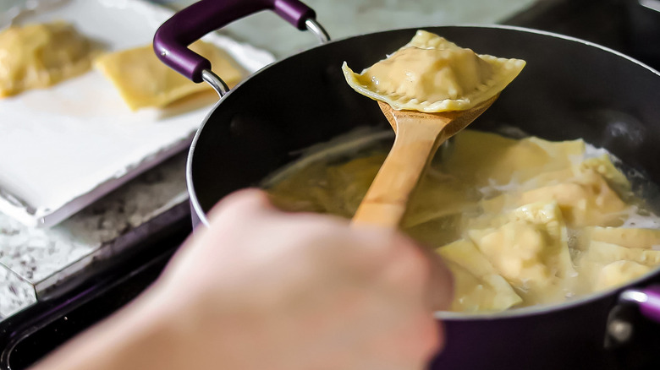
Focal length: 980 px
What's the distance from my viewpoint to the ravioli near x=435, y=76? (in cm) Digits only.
46.8
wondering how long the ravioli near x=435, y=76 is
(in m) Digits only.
0.085
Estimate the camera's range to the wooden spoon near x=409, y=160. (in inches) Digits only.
17.2
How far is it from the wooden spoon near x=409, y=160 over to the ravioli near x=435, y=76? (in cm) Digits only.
5.3
